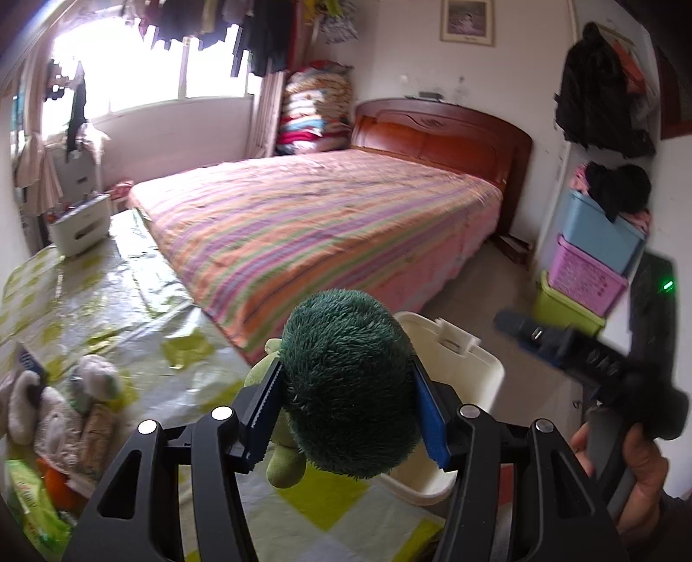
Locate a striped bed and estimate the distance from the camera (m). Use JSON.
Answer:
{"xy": [325, 225], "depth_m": 0.588}

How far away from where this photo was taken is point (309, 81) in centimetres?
198.9

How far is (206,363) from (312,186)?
2.610ft

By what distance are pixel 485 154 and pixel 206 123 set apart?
103.07 inches

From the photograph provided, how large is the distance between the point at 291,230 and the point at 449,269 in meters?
0.775

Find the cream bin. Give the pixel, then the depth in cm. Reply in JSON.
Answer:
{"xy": [472, 372], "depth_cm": 31.8}

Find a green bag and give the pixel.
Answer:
(30, 510)

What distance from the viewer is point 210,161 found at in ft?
7.533

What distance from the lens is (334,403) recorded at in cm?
9.8

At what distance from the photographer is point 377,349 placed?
0.102m

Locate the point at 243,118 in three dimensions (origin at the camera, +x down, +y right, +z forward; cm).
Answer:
(-193.0, -112.7, 230.5)

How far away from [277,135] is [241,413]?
9.880ft

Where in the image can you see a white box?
(80, 225)

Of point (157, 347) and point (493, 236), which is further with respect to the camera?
point (493, 236)

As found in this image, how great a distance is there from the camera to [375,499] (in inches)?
6.51

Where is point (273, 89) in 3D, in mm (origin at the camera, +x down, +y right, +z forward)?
(-2177, -771, 2132)

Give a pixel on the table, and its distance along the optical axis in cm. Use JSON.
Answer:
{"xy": [121, 303], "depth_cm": 31.8}

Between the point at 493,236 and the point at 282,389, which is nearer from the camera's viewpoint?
the point at 282,389

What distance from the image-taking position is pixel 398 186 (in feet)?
3.552

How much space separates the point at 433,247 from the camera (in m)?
0.835

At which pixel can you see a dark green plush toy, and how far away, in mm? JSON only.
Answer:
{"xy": [350, 381], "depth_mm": 99}

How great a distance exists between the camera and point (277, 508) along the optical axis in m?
0.152

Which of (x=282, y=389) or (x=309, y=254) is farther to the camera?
(x=309, y=254)
